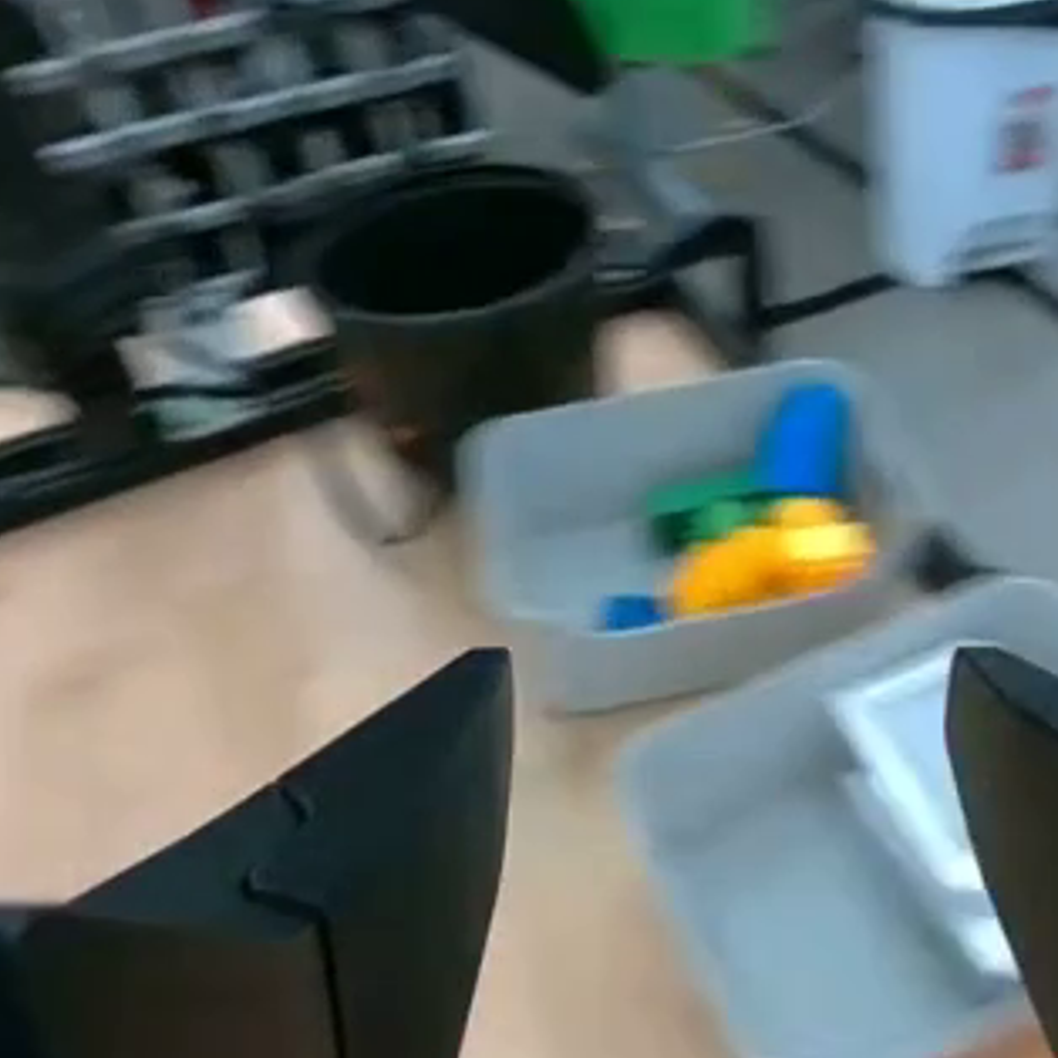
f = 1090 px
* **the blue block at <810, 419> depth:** 21 inches
